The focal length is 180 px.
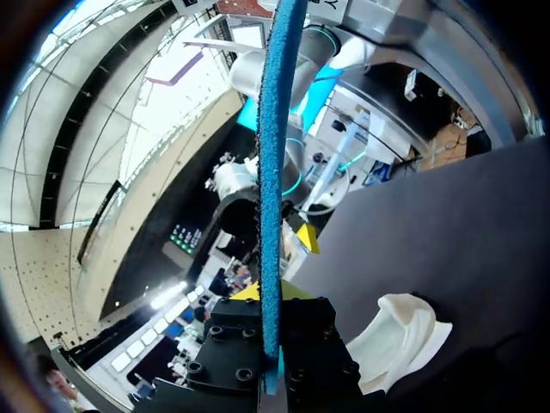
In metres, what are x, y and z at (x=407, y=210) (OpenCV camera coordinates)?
(0.339, -0.001, 0.369)

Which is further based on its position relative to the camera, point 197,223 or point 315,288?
point 197,223

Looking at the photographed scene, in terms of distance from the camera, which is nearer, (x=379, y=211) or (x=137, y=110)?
(x=379, y=211)

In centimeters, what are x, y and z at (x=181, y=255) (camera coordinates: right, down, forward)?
(-308.4, 152.1, 543.3)

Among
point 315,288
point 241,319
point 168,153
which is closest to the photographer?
point 241,319

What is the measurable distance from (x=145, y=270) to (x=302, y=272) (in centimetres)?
626.9

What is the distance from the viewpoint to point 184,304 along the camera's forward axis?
4.903m

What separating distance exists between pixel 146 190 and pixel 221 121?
321.2cm

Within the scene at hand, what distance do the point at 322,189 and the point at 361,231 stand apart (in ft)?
5.245

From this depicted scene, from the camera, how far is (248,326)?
0.068 m

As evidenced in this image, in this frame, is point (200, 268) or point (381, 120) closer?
point (381, 120)

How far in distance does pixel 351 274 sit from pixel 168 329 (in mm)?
6322

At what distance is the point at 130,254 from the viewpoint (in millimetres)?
4700

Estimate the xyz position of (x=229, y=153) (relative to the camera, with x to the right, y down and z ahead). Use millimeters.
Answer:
(-1508, -1928, 5826)

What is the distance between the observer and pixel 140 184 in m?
4.481

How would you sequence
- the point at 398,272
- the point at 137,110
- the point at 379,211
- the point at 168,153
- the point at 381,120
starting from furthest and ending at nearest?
the point at 168,153, the point at 137,110, the point at 381,120, the point at 379,211, the point at 398,272

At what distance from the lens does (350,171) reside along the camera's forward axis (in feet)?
13.655

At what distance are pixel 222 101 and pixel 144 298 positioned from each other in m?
7.320

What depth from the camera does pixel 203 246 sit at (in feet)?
18.851

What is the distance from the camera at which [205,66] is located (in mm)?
3492

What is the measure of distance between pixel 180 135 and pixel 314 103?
4872 millimetres

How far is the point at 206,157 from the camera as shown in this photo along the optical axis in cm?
565.1

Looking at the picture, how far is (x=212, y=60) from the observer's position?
3425 millimetres
